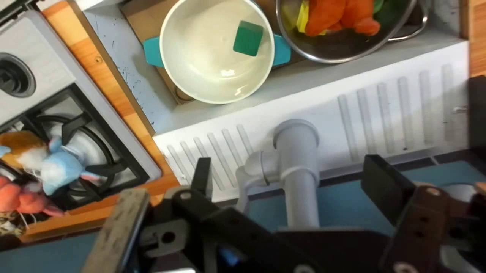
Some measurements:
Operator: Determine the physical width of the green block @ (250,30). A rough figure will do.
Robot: roughly 3 cm
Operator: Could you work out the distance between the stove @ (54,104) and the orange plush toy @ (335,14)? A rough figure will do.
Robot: Looks like 31 cm.
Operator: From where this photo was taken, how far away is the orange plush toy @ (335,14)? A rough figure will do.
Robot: Roughly 28 cm.
